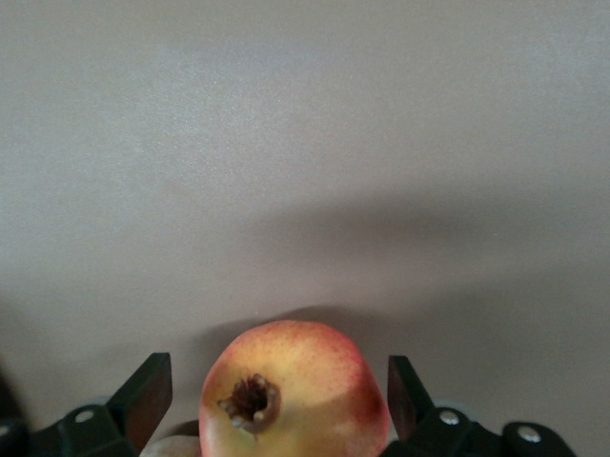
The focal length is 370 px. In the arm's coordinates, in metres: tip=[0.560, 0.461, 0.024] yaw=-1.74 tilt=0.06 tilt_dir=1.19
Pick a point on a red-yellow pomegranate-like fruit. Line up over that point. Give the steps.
Red-yellow pomegranate-like fruit: pixel (291, 396)
Spot straight below the gripper: (283, 364)
Gap right in the image: about 0.006 m
Gap up in the image: about 0.004 m
Image right, in the arm's axes = (cos(yaw), sin(yaw)) = (cos(-1.74), sin(-1.74)) = (-0.168, -0.986)
Image up, in the arm's axes = (-sin(yaw), cos(yaw)) = (0.986, -0.168)
Move = gap right * image right + gap up * image up = 0.006 * (-0.168, -0.986) + 0.004 * (0.986, -0.168) = (0.003, -0.007) m
Goal = tip + move = (0.560, 0.461) + (0.003, -0.007) = (0.563, 0.454) m
Distance to move = sqrt(0.003^2 + (-0.007)^2) = 0.008 m
Lined up already (within 0.02 m)? 0.008 < 0.02, so yes
